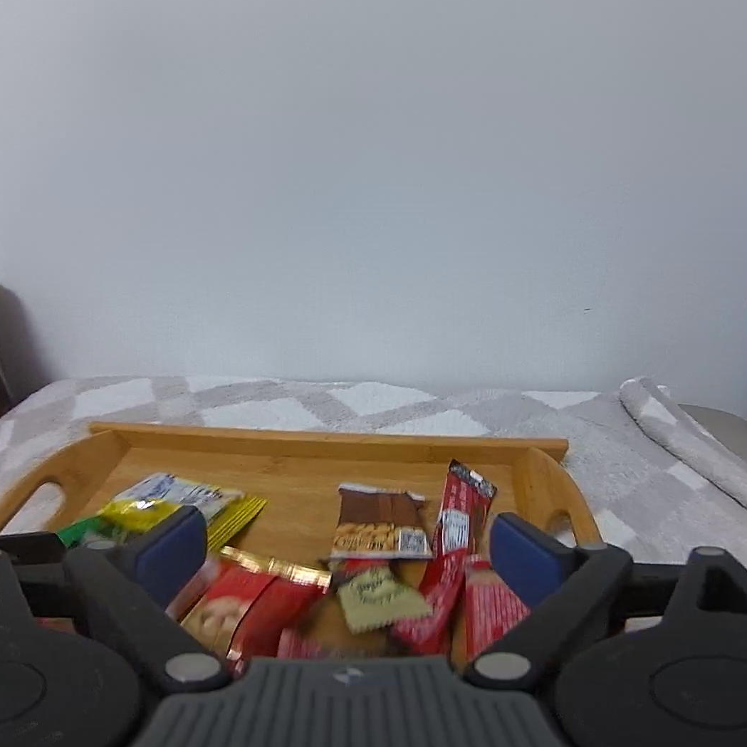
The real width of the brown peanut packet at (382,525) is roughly 48 mm.
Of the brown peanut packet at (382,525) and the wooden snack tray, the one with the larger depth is the wooden snack tray.
